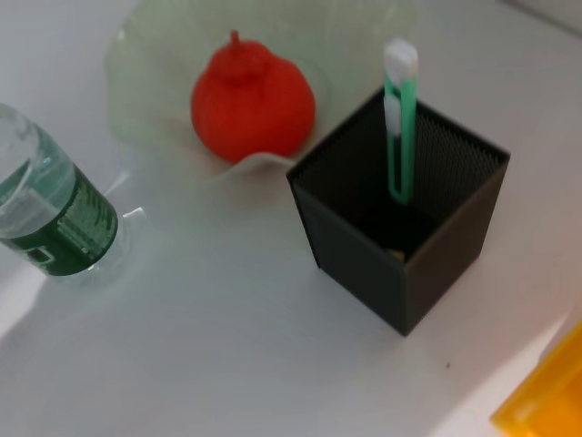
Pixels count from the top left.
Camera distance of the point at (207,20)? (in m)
0.434 meters.
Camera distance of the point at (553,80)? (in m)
0.393 meters.
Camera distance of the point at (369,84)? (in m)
0.407 meters.
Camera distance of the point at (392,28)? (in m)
0.405 meters.
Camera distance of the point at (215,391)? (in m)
0.321 meters.
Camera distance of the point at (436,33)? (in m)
0.433 meters.
